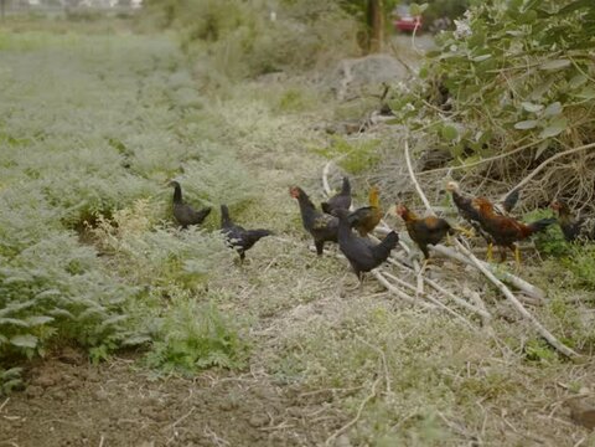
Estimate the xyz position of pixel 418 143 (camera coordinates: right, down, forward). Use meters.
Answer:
(1.34, -0.89, 7.17)

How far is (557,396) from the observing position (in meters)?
3.60

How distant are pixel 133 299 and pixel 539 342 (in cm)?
271

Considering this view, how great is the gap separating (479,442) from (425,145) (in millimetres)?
4141

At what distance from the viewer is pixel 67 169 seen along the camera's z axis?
7552mm

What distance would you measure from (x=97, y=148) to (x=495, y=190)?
15.8 ft

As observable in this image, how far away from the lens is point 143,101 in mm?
12725

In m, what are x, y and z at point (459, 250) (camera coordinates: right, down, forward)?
(1.32, 0.22, 5.27)

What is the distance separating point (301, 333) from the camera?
4.42 m

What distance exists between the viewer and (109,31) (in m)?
27.3

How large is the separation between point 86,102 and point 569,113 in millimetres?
8849

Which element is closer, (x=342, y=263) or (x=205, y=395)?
(x=205, y=395)

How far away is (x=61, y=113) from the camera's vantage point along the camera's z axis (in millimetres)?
10530

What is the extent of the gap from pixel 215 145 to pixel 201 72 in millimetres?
9387

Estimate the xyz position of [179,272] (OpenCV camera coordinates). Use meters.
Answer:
(-0.90, 0.38, 5.07)

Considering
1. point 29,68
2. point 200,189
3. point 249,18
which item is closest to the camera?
point 200,189

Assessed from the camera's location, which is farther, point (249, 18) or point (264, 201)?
point (249, 18)

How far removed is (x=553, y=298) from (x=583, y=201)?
1.98 meters

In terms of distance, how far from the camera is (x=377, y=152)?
27.2 feet

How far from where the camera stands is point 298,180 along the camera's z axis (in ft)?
27.4

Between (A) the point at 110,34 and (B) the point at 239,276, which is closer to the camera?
(B) the point at 239,276

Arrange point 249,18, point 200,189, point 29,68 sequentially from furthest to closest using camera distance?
point 249,18, point 29,68, point 200,189

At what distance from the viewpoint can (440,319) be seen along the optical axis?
4.37m
